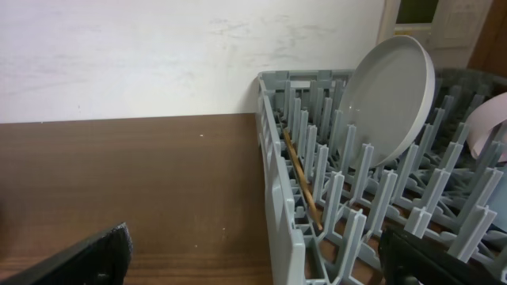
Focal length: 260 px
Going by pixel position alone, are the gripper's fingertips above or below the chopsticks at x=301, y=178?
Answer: below
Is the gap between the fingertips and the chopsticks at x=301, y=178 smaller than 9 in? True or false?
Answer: false
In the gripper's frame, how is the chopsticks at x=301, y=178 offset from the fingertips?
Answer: right: 2.7 in, then down: 5.0 in, then forward: 9.3 in
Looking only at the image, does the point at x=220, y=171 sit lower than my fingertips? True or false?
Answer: false
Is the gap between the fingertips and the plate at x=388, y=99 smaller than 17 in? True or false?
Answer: true
